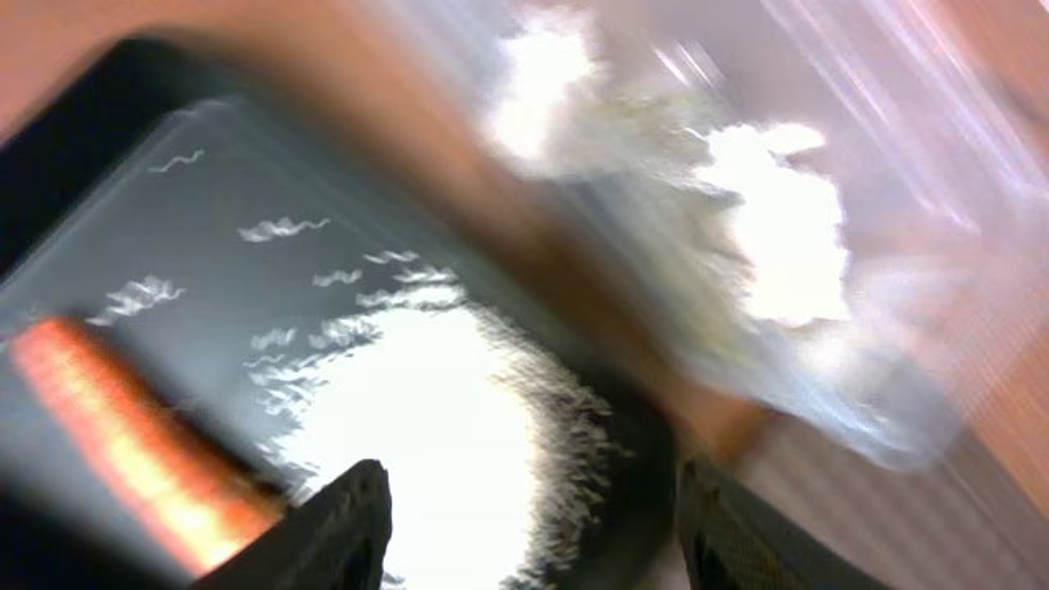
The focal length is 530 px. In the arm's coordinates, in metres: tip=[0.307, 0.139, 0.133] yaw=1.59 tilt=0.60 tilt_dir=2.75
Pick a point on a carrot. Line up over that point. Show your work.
Carrot: at (205, 513)
Spot straight below the gripper: (438, 398)
Offset right in the picture ~ -0.084 m
Offset up in the picture ~ -0.037 m
Picture right, in the arm's axes = (cos(yaw), sin(yaw)) = (cos(1.59), sin(1.59)) = (-0.019, 1.000)
Picture up, in the arm's axes = (-sin(yaw), cos(yaw)) = (-1.000, -0.019)
Move = offset right * picture right + offset up * picture up = -0.084 * (-0.019, 1.000) + (-0.037) * (-1.000, -0.019) = (0.039, -0.083) m
New position = tip + move = (0.307, 0.139) + (0.039, -0.083) = (0.346, 0.056) m
Length of the move = sqrt(0.039**2 + (-0.083)**2) = 0.092 m
Lined up before moving (within 0.02 m)? 0.092 >= 0.02, so no
